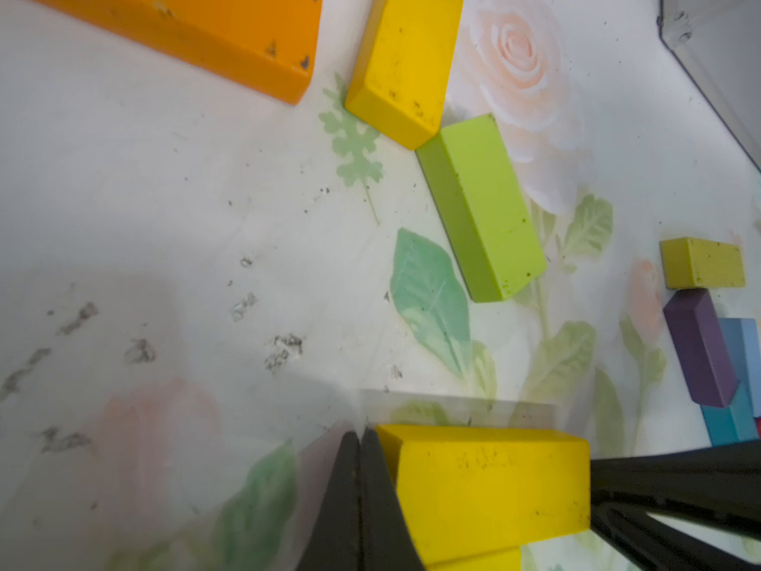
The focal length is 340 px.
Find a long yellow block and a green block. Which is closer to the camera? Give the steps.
Long yellow block: at (700, 264), depth: about 20.7 cm
Green block: at (465, 161), depth: about 11.8 cm
Depths: 11.8 < 20.7
Closer: green block
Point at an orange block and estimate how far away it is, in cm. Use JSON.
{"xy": [239, 24], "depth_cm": 8.3}
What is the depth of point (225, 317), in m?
0.087
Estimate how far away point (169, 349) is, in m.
0.080
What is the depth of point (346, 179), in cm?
10.9
